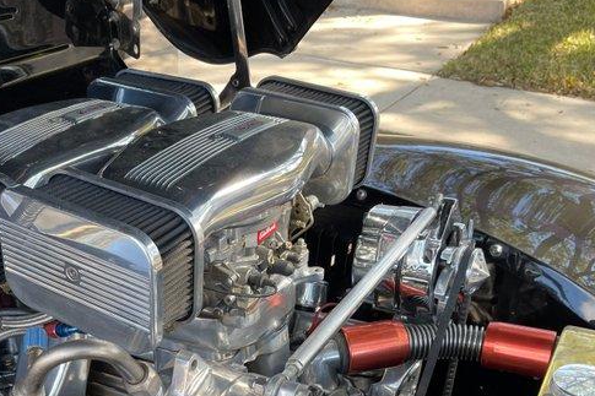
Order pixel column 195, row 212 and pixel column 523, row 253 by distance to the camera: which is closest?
pixel column 195, row 212
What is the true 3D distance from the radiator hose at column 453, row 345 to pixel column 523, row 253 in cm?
22 centimetres
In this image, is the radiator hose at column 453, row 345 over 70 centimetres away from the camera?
yes
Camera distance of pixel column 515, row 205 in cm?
185 centimetres
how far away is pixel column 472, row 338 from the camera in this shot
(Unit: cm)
163 centimetres
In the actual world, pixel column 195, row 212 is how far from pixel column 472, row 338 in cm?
45 centimetres
